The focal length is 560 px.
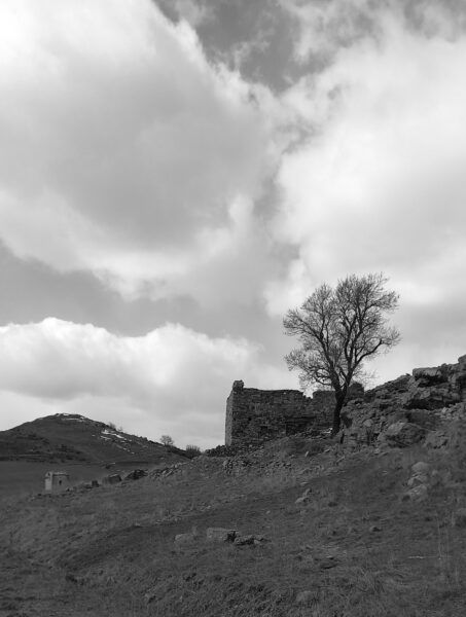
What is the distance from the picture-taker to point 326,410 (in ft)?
109

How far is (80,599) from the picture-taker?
1062 cm

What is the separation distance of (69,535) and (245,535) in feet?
21.5

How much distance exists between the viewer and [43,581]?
476 inches

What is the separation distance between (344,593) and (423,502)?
4.71 m

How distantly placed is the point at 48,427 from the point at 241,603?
56481mm

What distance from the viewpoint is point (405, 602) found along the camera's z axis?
7.18 m

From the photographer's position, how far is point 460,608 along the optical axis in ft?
22.5

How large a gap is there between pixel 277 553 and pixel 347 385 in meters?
17.9

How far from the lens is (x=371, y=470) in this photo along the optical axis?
49.5 ft

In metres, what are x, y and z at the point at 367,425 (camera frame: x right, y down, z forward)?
(4.94, 4.28, 20.44)

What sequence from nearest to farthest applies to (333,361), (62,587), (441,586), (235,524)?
(441,586) < (62,587) < (235,524) < (333,361)

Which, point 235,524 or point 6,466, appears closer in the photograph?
point 235,524

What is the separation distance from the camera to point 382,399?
23.4 metres

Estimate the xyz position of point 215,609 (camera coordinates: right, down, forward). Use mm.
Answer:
(-267, 4602, 8531)

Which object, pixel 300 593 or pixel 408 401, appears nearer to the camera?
pixel 300 593

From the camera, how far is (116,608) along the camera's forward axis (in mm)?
9664

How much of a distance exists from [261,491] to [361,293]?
1373 cm

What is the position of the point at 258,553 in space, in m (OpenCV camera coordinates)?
(0.48, 4.58, 10.41)

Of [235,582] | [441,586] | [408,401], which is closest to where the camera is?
[441,586]

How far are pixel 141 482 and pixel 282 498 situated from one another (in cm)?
1023

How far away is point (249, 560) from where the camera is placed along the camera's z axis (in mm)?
9961
